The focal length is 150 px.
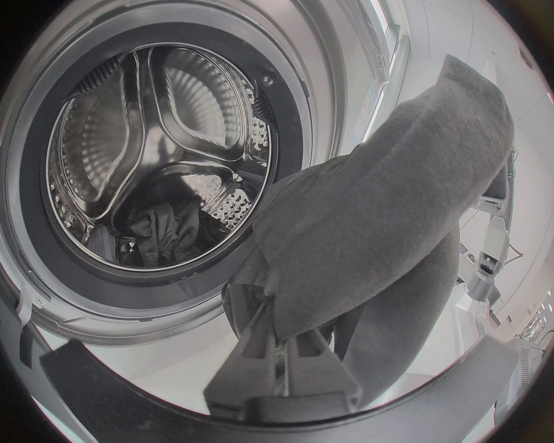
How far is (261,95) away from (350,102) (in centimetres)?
13.0

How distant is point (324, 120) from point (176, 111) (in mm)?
309

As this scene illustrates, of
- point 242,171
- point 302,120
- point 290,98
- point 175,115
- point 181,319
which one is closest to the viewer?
point 290,98

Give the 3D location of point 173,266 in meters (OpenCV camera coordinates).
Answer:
(-0.178, 0.077, 0.222)

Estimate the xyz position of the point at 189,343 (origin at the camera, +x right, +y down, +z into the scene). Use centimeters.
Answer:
(-18.5, 25.8, 23.4)

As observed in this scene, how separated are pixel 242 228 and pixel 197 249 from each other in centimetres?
10.1

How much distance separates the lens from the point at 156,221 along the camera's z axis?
0.217 meters

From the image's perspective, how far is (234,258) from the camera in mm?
259

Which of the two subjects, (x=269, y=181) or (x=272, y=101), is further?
(x=269, y=181)

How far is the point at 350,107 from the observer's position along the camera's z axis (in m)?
0.171

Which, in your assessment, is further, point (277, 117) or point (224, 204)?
point (224, 204)

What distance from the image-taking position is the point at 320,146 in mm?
198

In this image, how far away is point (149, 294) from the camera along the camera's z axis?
0.518 ft

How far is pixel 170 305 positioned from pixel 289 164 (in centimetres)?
25.6

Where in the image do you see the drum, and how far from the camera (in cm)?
[155, 133], 23.3 cm

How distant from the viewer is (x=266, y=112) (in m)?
0.160

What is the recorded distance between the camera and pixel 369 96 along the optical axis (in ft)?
0.620

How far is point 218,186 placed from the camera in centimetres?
45.5
